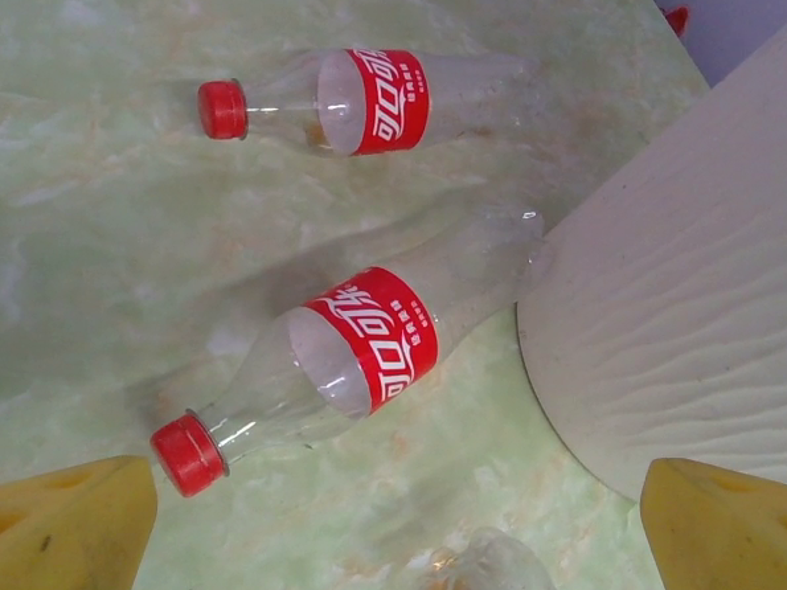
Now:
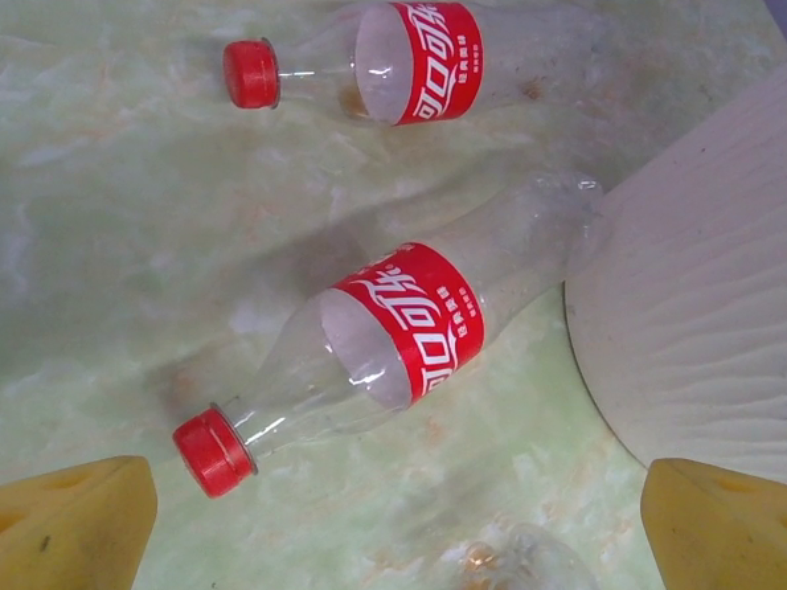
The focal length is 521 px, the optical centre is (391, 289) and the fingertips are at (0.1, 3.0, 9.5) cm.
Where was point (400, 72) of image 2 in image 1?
[355, 108]
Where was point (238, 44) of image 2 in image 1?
[211, 84]
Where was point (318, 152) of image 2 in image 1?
[289, 193]
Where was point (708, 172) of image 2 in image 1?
[629, 204]
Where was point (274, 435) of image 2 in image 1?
[245, 438]
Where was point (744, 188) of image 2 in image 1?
[657, 216]
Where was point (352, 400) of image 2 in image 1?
[317, 405]
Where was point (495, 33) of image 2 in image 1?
[438, 77]
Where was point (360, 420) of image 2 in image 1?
[325, 422]
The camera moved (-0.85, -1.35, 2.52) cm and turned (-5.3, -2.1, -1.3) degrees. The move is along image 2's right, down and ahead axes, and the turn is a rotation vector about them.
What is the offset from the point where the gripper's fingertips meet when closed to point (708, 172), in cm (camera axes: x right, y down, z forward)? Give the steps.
Same point in image 1: (629, 204)
Lens distortion: small
With the camera's turn undone = (629, 204) rotated by (5.3, 2.1, 1.3) degrees = (660, 158)
Shift in x = 660 - 708 = -48 px
Pixels from centre = 660 - 391 = 269 px
Depth = (focal length · move right - pixels from centre · move ahead) / shift = (521 · (-0.85) - 269 · 2.52) / (-48) = (-442.85 - 677.88) / (-48) = -1120.73 / (-48) = 23.3 cm
Right of the camera = (x - centre x) · depth / focal length = (708 - 391) · 23.3 / 521 = 14.2 cm
Down from the camera = (y - centre y) · depth / focal length = (172 - 289) · 23.3 / 521 = -5.2 cm
Offset = (right, down, depth) - fingertips = (14.2, -5.2, 23.3) - (0.1, 3.0, 9.5) = (14.1, -8.2, 13.8) cm
Between the fingers? no
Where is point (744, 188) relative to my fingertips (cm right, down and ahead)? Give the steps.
Same point in image 1: (657, 216)
Lens distortion: small
With the camera's turn undone = (657, 216) rotated by (5.3, 2.1, 1.3) degrees = (689, 171)
Shift in x = 689 - 744 = -55 px
Pixels from centre = 689 - 391 = 298 px
Depth = (focal length · move right - pixels from centre · move ahead) / shift = (521 · (-0.85) - 298 · 2.52) / (-55) = (-442.85 - 750.96) / (-55) = -1193.81 / (-55) = 21.7 cm
Right of the camera ≈ 14.9 cm
Down from the camera ≈ -4.2 cm
Offset = (right, down, depth) - fingertips = (14.9, -4.2, 21.7) - (0.1, 3.0, 9.5) = (14.8, -7.2, 12.2) cm
Between the fingers? no
